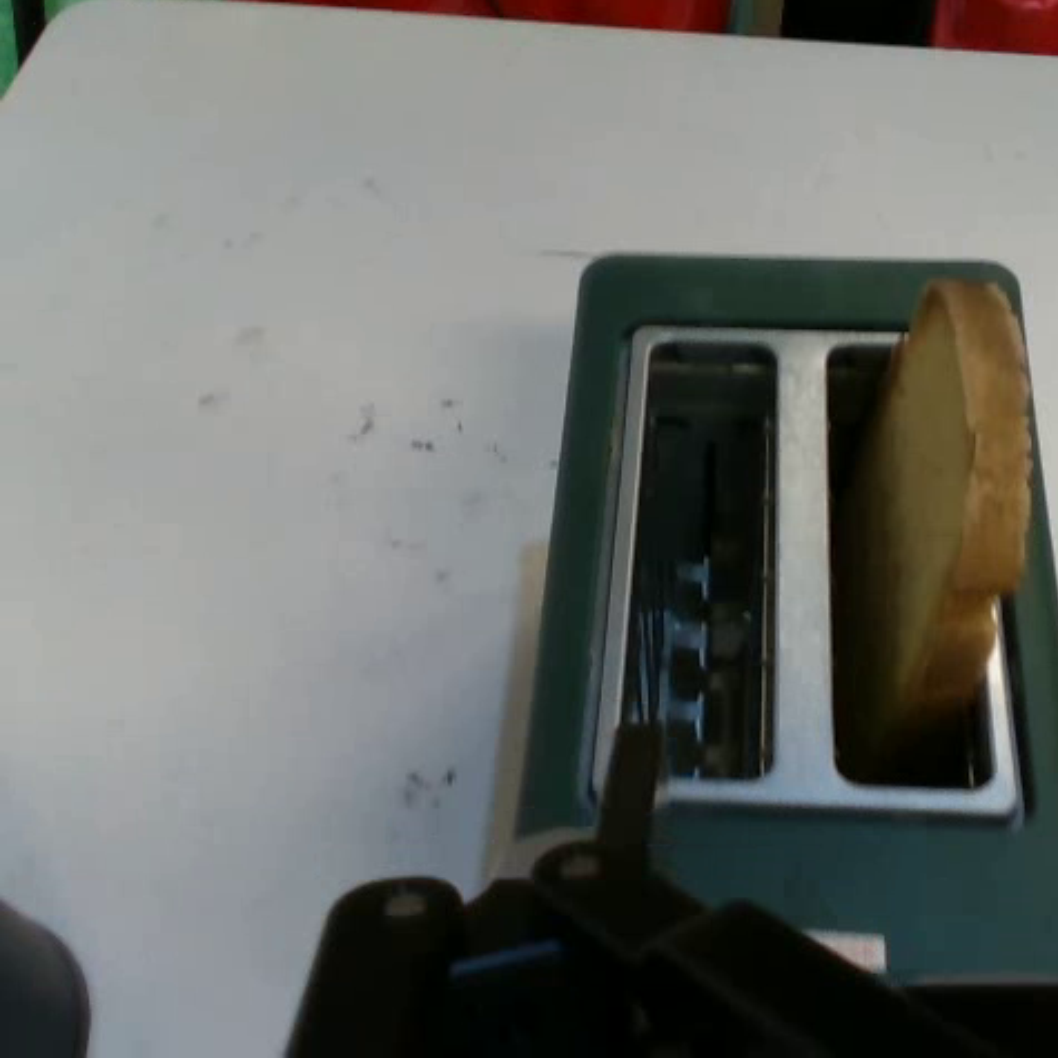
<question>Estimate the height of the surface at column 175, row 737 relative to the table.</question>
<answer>0.000 m.</answer>
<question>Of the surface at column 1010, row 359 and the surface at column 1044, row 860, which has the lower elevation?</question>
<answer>The surface at column 1044, row 860.</answer>
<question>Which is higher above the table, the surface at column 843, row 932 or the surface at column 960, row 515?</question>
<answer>The surface at column 960, row 515.</answer>
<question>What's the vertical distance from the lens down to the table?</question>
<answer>0.429 m.</answer>
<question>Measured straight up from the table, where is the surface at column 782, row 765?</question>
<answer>0.162 m.</answer>
